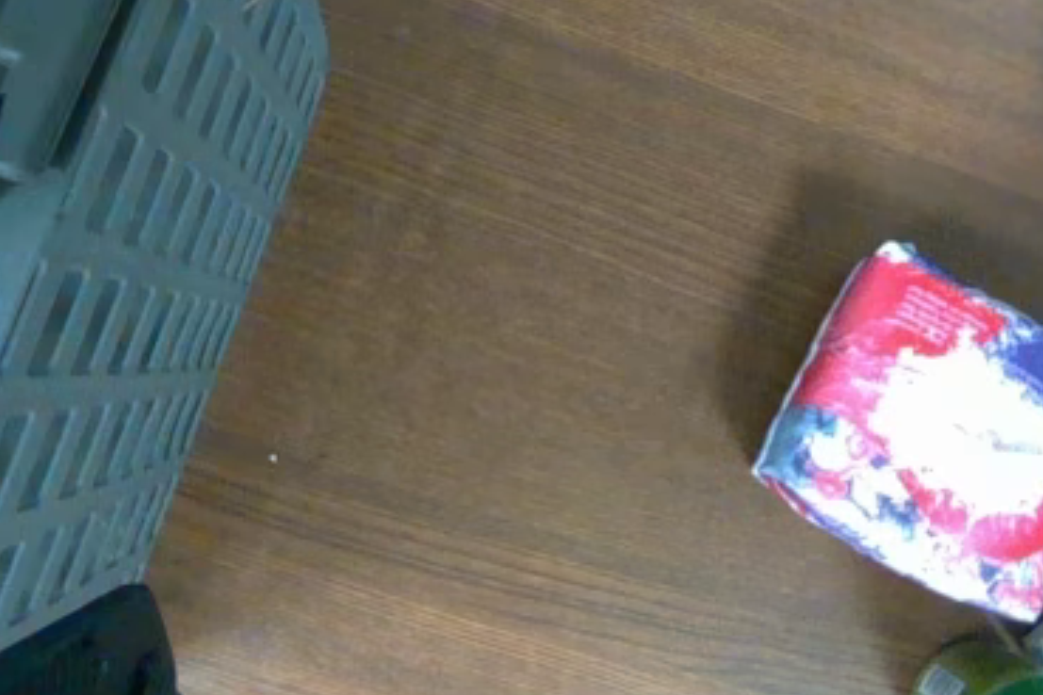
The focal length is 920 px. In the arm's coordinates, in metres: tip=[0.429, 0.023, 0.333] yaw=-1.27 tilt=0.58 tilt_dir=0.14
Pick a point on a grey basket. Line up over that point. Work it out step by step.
Grey basket: at (24, 52)
Going straight down, the gripper lands at: (552, 462)
Gap right in the picture: about -0.110 m
Gap up in the picture: about 0.092 m
Picture right, in the arm's axes = (cos(yaw), sin(yaw)) = (cos(-1.27), sin(-1.27)) = (0.296, -0.955)
Picture up, in the arm's axes = (-sin(yaw), cos(yaw)) = (0.955, 0.296)
Move = gap right * picture right + gap up * picture up = -0.110 * (0.296, -0.955) + 0.092 * (0.955, 0.296) = (0.055, 0.132) m
Goal = tip + move = (0.429, 0.023) + (0.055, 0.132) = (0.484, 0.155) m
Distance to move = sqrt(0.055^2 + 0.132^2) = 0.143 m
Lined up before moving (within 0.02 m)? 0.143 >= 0.02, so no
